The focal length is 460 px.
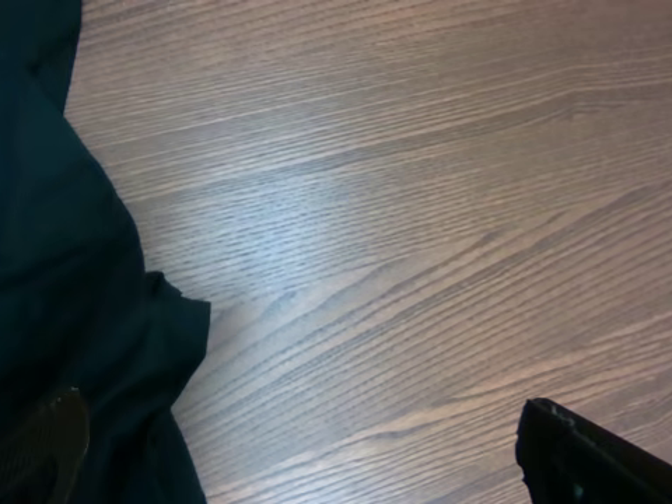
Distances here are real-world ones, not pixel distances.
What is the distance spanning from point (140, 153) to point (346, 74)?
0.554ft

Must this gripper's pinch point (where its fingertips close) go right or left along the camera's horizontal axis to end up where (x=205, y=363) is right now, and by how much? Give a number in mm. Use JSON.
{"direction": "left", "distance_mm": 86}

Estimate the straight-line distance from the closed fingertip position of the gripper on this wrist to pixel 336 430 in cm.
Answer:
27.0

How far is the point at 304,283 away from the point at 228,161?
0.106m

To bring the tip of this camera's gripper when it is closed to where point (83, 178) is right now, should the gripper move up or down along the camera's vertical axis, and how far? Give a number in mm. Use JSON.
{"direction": "up", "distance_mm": 82}

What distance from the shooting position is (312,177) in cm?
34.8

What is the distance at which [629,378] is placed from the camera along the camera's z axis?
1.420 feet

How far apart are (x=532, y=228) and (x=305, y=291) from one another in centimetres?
21.0

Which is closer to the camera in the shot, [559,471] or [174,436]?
[559,471]

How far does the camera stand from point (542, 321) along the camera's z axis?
406mm

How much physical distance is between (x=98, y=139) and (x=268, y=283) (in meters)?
0.155

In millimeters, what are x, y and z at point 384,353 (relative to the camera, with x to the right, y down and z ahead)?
(37, 79, 359)

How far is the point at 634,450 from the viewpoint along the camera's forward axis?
72 millimetres

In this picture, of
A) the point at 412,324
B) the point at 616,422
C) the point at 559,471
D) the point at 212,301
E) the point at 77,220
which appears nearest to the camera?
the point at 559,471

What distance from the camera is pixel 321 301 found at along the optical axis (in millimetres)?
346

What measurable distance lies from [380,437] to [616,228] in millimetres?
291

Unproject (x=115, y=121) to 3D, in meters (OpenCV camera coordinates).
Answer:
(-0.154, -0.091, 0.306)

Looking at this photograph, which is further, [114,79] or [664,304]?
[664,304]

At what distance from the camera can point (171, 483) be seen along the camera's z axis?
291 millimetres

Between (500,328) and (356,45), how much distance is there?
26.1 cm

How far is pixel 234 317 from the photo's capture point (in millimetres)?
325

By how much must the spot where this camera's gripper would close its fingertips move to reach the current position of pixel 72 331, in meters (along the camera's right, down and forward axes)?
(-0.160, 0.016, 0.181)

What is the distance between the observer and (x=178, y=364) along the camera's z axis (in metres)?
0.290

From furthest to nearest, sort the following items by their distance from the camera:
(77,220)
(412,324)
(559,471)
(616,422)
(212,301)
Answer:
(616,422) > (412,324) > (212,301) > (77,220) > (559,471)

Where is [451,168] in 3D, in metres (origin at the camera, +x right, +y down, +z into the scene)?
(0.095, -0.069, 0.385)

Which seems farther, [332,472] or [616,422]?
[616,422]

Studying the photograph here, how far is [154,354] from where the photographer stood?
28.0cm
